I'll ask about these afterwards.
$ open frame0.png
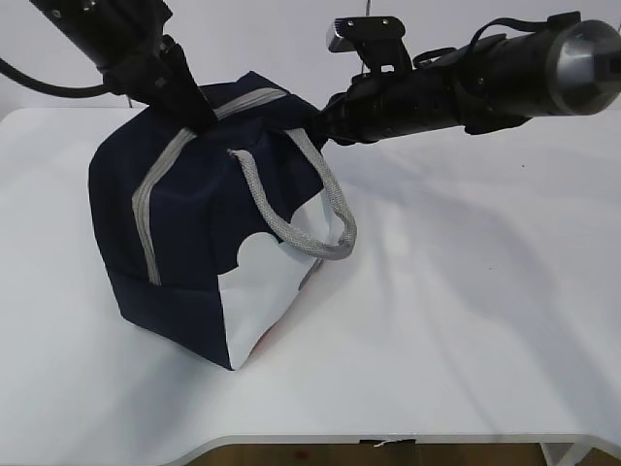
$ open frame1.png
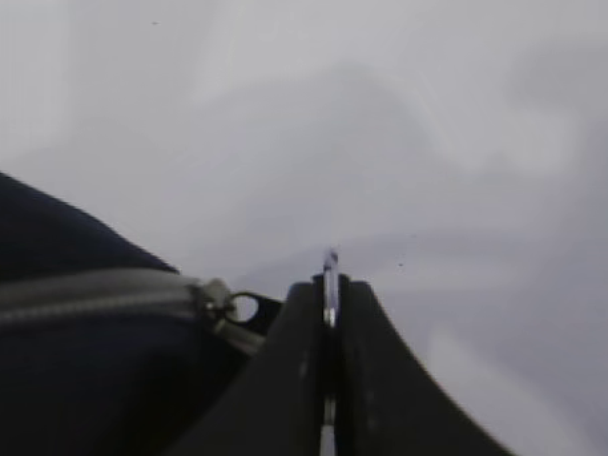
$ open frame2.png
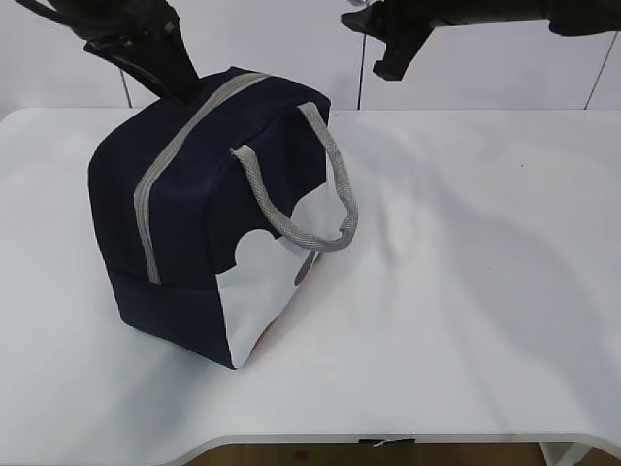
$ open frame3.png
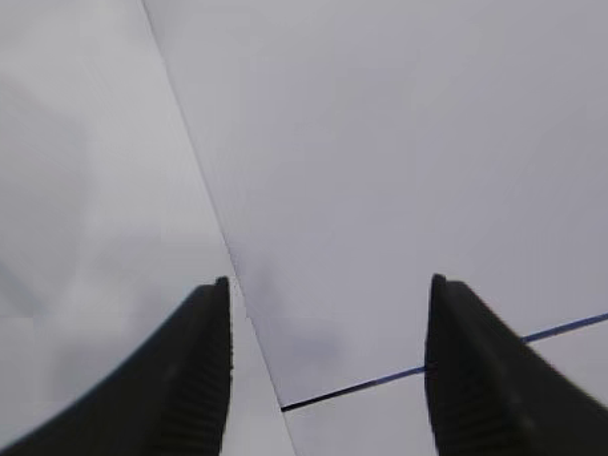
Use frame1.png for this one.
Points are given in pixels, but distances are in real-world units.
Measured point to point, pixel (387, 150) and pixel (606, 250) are ten centimetres apart.
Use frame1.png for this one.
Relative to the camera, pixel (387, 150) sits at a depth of thirty centimetres.
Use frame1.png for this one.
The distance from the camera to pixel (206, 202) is thirty centimetres.
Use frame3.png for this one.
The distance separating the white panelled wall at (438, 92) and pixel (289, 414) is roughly twenty-five centimetres.
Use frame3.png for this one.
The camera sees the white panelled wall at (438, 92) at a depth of thirty-eight centimetres.
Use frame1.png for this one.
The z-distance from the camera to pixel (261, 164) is thirty-one centimetres.
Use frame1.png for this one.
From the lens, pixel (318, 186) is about twenty-nine centimetres away.
